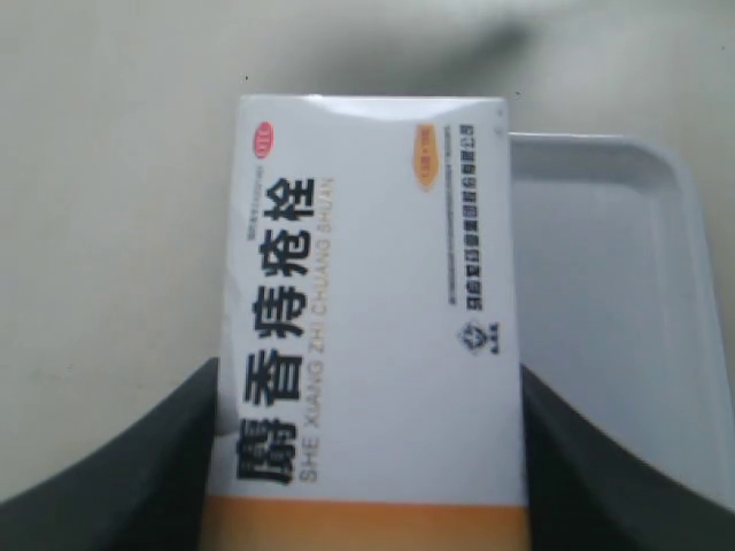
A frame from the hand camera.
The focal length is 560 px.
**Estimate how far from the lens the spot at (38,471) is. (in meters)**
Somewhere near 0.233 m.

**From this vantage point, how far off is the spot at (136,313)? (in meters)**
The camera is 0.258 m from the spot at (136,313).

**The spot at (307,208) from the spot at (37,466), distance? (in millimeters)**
I'd say 204 mm.

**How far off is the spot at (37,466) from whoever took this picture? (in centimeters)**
I'd estimate 23.4 cm.

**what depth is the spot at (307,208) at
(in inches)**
Approximately 4.1 in.

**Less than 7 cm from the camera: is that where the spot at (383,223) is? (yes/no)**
no

